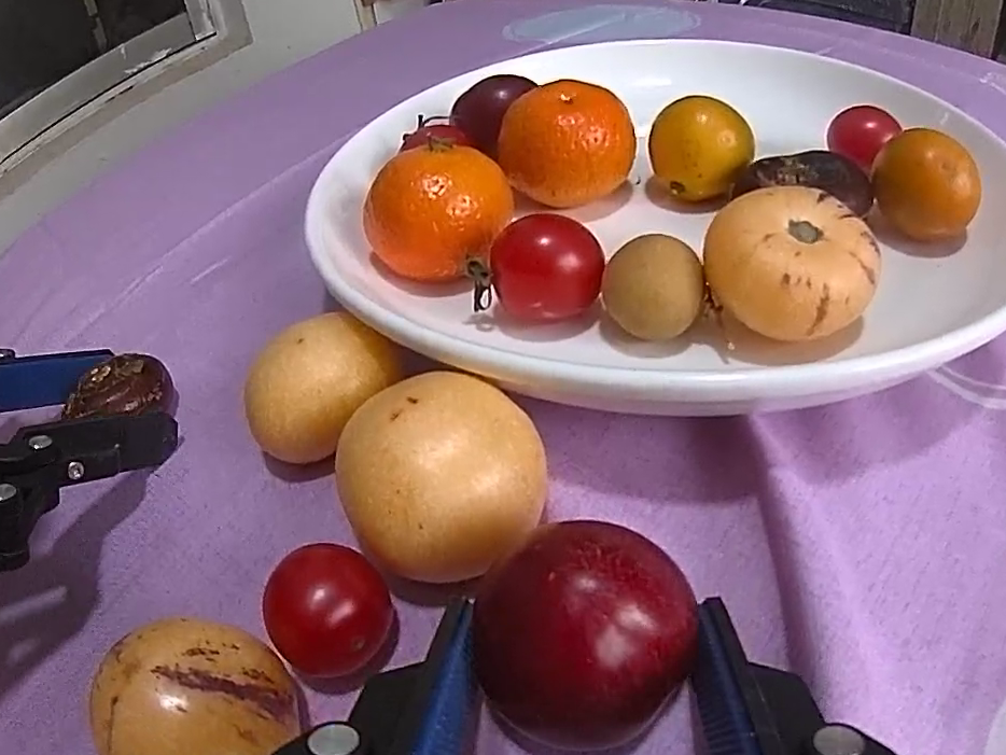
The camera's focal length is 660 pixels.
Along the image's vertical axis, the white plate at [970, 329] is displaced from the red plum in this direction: up.
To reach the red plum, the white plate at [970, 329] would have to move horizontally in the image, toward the left.
